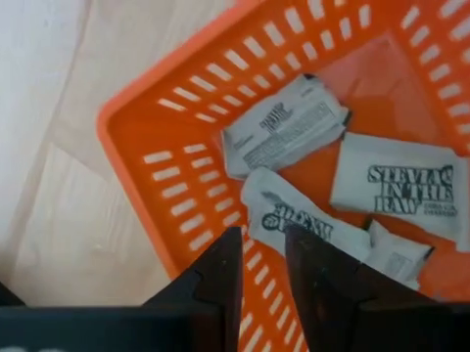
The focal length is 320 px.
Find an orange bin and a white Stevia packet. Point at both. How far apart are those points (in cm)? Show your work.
Orange bin: at (428, 63), depth ≈ 10.8 cm
White Stevia packet: at (401, 180), depth ≈ 12.1 cm
Difference across the image ≈ 4.1 cm
Depth difference = 12.1 − 10.8 = 1.3 cm
Straight-line distance = √(difference across the image² + depth difference²) = √(4.1² + 1.3²) = 4.3 cm
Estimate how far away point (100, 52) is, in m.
0.167
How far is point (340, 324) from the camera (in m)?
0.066
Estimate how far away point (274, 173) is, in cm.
13.5
